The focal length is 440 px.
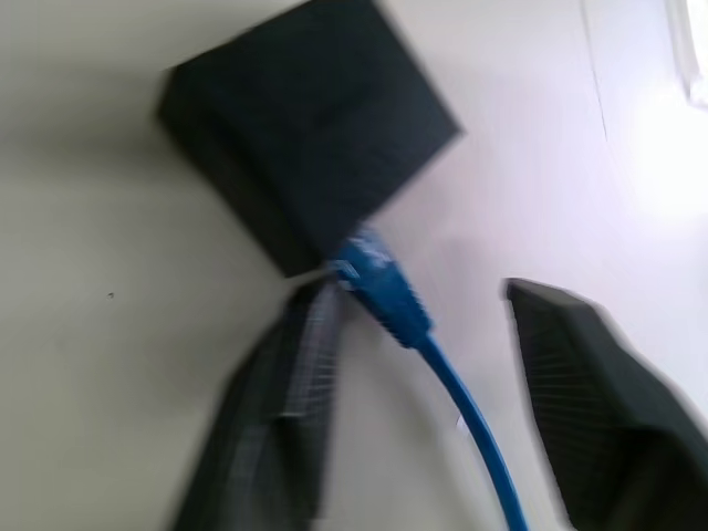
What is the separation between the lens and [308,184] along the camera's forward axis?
0.084 meters

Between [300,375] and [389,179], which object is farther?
[389,179]

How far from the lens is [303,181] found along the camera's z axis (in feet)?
0.275

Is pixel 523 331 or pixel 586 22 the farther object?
pixel 586 22

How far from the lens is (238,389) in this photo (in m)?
0.065

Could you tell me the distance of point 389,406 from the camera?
0.344 ft

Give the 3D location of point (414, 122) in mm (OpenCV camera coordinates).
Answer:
(16, -34, 104)

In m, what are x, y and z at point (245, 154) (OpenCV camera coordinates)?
(-0.019, -0.021, 0.081)

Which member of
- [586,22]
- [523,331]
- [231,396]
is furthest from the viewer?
[586,22]

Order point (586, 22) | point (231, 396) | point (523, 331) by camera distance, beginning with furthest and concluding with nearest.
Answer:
point (586, 22) > point (523, 331) > point (231, 396)

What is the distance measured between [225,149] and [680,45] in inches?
13.10

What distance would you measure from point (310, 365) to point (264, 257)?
0.038 metres

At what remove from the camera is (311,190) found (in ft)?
0.277

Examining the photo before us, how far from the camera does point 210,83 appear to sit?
0.078 metres

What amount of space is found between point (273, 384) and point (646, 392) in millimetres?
55

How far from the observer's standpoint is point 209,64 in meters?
0.078

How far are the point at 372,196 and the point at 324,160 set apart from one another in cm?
1.3

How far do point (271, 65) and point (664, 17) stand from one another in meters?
0.310

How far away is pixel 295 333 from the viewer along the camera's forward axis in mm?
75

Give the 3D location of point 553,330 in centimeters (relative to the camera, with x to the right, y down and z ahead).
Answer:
(3.7, 1.1, 7.7)

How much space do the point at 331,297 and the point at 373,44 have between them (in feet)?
0.192

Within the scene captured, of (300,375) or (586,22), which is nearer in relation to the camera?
(300,375)

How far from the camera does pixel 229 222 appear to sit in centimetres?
9.7
